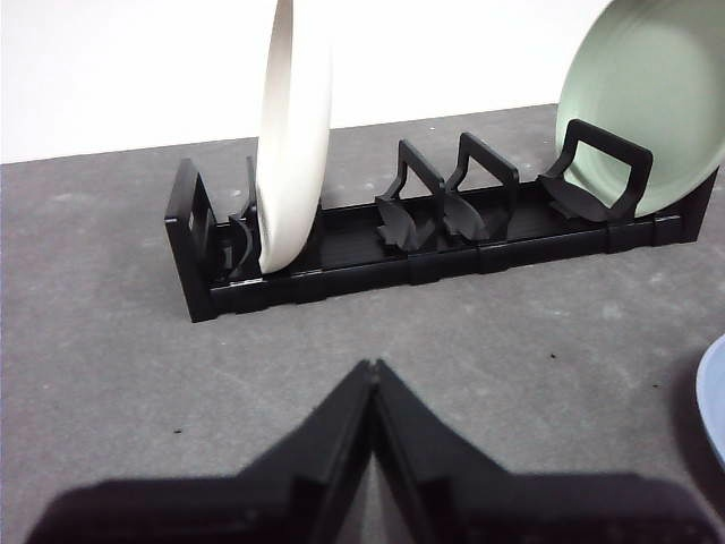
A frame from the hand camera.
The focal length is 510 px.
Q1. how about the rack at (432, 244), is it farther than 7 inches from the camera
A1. Yes.

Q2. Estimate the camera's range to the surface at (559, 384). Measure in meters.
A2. It's roughly 0.289 meters from the lens.

